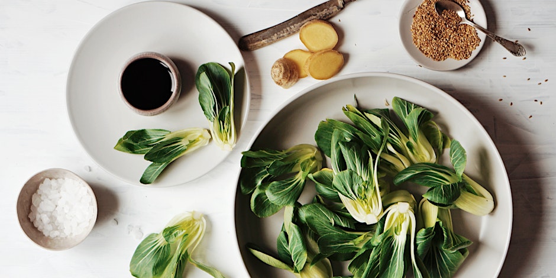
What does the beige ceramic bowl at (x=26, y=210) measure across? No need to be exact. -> 10 centimeters.
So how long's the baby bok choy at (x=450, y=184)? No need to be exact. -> 10 centimeters.
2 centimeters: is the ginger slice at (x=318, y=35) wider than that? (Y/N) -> Y.
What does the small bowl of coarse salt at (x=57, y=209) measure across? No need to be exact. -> 10 centimeters.
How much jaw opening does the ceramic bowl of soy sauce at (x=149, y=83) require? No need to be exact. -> 8 centimeters.
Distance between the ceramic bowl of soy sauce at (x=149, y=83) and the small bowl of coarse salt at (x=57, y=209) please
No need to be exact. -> 21 centimeters.
